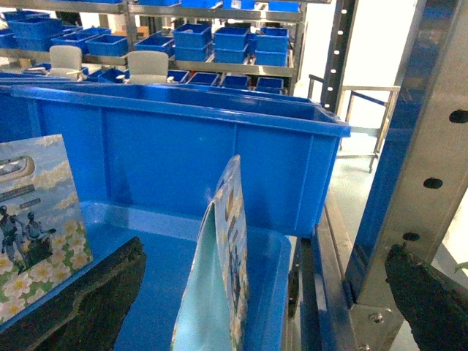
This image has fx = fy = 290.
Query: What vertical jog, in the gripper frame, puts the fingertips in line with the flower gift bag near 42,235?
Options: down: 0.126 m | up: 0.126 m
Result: down: 0.126 m
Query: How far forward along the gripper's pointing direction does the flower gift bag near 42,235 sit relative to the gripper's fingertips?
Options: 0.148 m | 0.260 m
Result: 0.148 m
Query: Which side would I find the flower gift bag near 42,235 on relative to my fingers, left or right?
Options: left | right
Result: left
